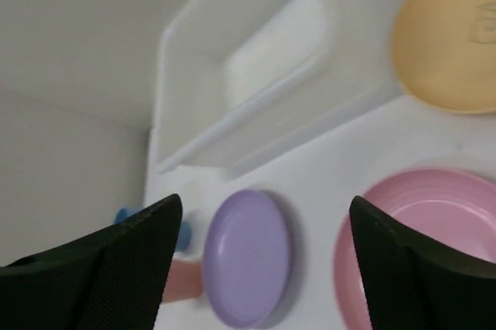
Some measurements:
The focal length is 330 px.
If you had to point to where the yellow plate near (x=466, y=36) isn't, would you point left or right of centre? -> left
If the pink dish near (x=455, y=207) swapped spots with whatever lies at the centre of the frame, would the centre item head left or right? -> right
